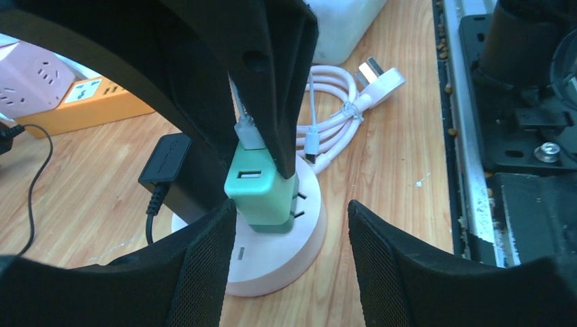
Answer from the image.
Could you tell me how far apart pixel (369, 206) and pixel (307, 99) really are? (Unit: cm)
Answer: I get 13.0cm.
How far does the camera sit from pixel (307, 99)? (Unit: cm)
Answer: Estimated at 28.7cm.
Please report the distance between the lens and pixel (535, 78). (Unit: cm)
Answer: 21.2cm or so.
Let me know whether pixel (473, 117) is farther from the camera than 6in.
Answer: Yes.
